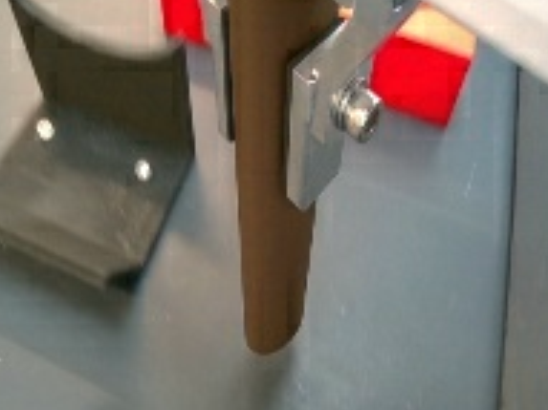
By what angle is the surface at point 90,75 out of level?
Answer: 86°
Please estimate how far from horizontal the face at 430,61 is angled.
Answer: 89°
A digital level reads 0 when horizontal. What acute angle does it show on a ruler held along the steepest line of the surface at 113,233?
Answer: 1°
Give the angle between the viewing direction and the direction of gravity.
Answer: 38°
